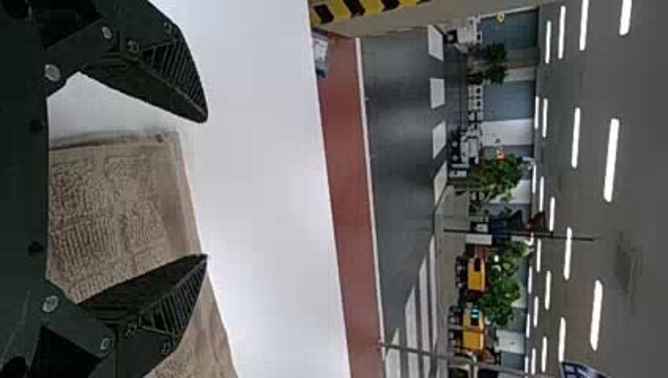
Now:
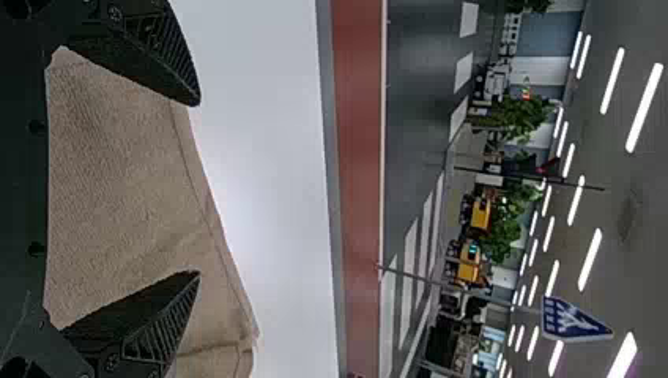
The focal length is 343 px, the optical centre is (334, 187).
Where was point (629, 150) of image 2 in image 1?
[608, 200]
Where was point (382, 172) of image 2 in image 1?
[374, 242]
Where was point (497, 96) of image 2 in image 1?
[473, 159]
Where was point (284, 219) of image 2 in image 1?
[298, 316]
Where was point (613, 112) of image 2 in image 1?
[583, 165]
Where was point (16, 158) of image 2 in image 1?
on the gripper
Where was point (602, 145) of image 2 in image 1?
[581, 197]
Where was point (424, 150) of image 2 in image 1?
[412, 215]
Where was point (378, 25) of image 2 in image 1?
[357, 103]
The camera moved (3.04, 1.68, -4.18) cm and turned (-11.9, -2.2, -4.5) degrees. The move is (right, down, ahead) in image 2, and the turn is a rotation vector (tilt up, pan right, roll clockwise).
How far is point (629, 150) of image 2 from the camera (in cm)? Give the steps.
Same point in image 1: (608, 200)
Lens distortion: small
Without the rotation = (608, 200) rotated by (11.9, 2.2, 4.5) degrees = (633, 151)
Disparity in x = 633 - 629 = 4 px, too small to triangulate
Estimated depth ≈ 509.5 cm
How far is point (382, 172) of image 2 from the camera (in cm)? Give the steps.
Same point in image 1: (374, 242)
Lens distortion: small
Without the rotation = (374, 242) rotated by (11.9, 2.2, 4.5) degrees = (385, 174)
Disparity in x = 385 - 382 = 3 px, too small to triangulate
Estimated depth ≈ 330.1 cm
